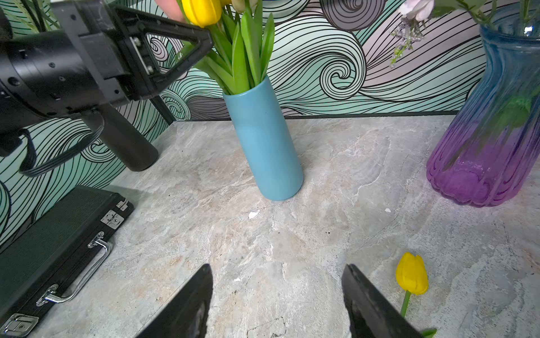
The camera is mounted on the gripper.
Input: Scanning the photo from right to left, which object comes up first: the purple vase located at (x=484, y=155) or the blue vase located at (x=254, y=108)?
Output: the purple vase
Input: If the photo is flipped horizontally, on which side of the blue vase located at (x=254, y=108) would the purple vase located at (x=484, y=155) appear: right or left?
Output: left
